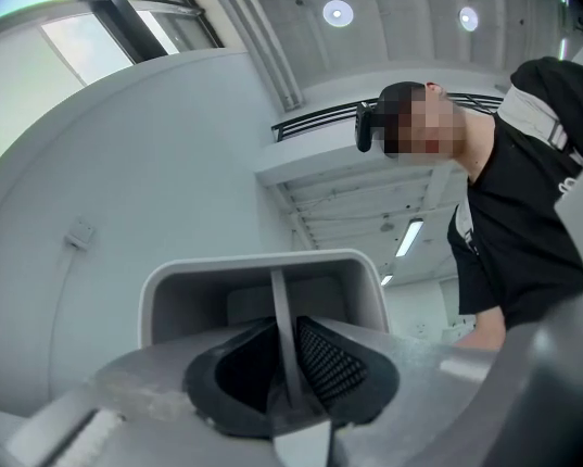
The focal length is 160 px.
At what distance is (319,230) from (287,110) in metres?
2.340

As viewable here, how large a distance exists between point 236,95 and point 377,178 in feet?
5.640

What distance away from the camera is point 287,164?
136.7 centimetres

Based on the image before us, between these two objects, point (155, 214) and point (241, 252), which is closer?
point (155, 214)

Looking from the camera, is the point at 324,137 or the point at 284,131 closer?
the point at 324,137

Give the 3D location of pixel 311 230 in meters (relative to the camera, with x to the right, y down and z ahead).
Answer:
(0.312, -0.043, 2.601)

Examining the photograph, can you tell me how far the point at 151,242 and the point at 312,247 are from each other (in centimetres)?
236.4

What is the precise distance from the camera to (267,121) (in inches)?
77.69

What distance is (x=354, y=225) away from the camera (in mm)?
2421

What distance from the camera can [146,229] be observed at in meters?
0.503

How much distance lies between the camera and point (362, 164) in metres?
1.604

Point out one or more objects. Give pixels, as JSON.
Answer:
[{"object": "box", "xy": [256, 285]}, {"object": "ceiling spots", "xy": [340, 12]}]

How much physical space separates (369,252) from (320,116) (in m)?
2.524

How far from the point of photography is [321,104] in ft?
8.229

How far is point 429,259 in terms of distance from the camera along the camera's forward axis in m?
3.003

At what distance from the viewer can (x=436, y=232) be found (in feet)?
7.462

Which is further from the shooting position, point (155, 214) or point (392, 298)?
point (392, 298)

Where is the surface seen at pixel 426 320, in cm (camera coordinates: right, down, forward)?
(331.6, 211.9, 311.5)
